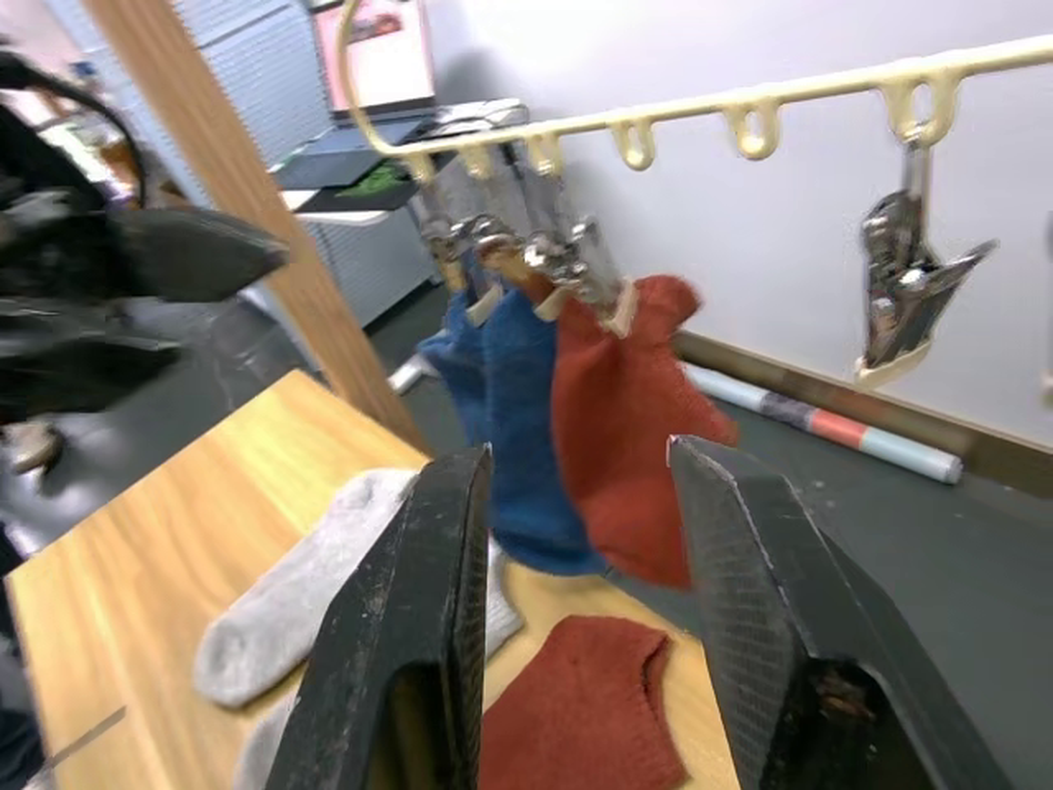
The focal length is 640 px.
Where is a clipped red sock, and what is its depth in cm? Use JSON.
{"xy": [579, 723], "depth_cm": 30.0}
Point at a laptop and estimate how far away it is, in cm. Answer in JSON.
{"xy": [389, 37], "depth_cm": 128.7}
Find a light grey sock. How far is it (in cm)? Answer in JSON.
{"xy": [260, 637], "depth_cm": 38.2}
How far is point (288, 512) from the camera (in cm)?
48.5
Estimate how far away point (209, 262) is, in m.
0.199
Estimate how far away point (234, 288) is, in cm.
20.4
